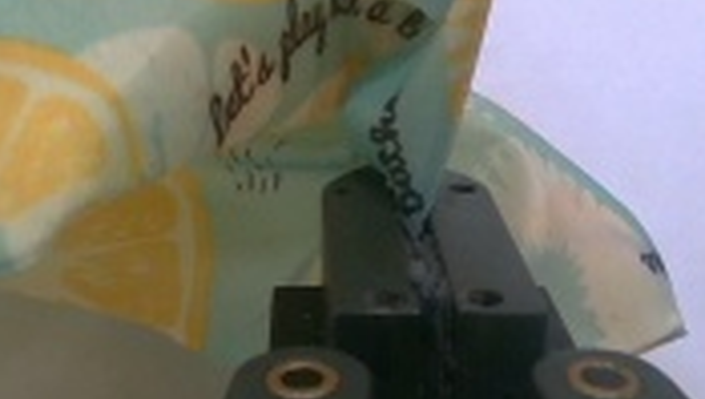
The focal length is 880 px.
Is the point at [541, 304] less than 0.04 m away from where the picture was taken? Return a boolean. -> False
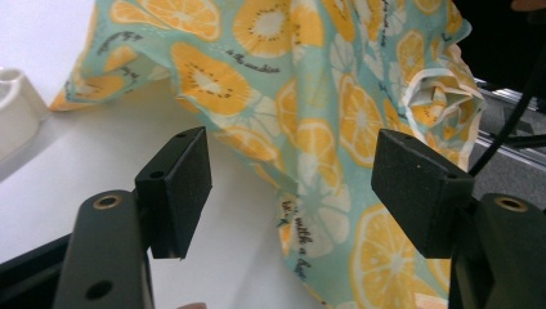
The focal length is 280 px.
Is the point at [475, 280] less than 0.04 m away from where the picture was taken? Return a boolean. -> False
